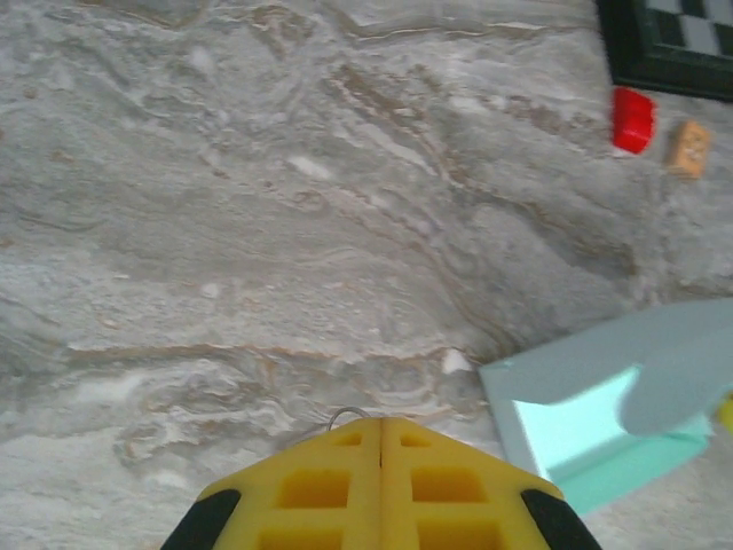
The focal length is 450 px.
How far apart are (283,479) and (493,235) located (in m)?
0.33

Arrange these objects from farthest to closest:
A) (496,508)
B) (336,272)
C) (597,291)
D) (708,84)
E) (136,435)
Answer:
(708,84)
(597,291)
(336,272)
(136,435)
(496,508)

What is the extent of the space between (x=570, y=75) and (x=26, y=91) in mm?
449

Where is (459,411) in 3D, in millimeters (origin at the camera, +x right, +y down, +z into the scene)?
(64, 99, 326)

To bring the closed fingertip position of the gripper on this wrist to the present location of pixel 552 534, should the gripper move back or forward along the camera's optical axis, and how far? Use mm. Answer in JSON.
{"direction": "back", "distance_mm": 40}

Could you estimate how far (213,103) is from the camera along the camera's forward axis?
1.060 feet

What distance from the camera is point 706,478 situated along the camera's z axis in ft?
1.23

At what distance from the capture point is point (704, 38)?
1.451 feet

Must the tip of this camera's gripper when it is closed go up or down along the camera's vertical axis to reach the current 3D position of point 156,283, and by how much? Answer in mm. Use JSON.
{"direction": "up", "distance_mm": 30}

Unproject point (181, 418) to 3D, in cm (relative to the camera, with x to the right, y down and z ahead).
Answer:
(-11.7, 8.7, 27.3)

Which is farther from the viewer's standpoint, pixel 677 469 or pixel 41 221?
pixel 677 469

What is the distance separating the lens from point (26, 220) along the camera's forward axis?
0.27 metres

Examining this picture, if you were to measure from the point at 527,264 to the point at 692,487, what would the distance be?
231 millimetres

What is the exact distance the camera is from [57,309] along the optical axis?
0.875 ft

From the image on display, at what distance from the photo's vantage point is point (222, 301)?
0.29 metres

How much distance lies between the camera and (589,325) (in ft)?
1.23

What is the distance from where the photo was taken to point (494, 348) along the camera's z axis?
34.5cm

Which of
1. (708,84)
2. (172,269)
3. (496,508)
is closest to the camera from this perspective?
(496,508)

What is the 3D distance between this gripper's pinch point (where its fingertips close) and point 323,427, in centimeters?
21.6

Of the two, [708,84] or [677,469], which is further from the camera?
[708,84]

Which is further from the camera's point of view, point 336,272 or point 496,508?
point 336,272

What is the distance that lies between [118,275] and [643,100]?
475 millimetres

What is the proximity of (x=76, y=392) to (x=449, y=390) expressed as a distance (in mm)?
240

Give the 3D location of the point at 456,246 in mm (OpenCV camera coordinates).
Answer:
(66, -23, 355)

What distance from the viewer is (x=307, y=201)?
1.075 feet

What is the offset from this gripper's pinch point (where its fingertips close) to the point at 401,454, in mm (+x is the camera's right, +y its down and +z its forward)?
(3, -6, -20)

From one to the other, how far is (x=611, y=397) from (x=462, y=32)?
0.34 metres
